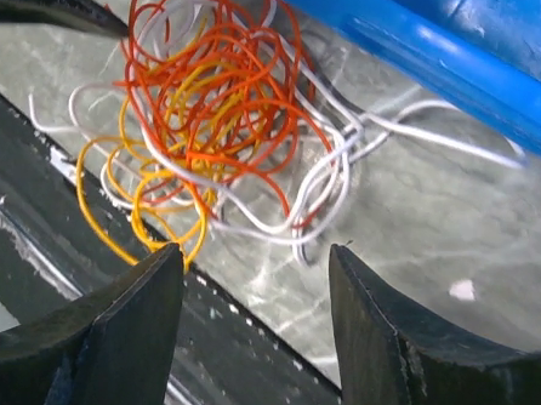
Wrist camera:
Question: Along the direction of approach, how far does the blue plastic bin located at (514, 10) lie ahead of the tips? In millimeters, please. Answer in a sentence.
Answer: Measured along the approach axis, the fingertips are short of the blue plastic bin by 80 mm.

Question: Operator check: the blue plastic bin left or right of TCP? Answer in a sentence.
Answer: To grasp the blue plastic bin, the jaws have to slide right.

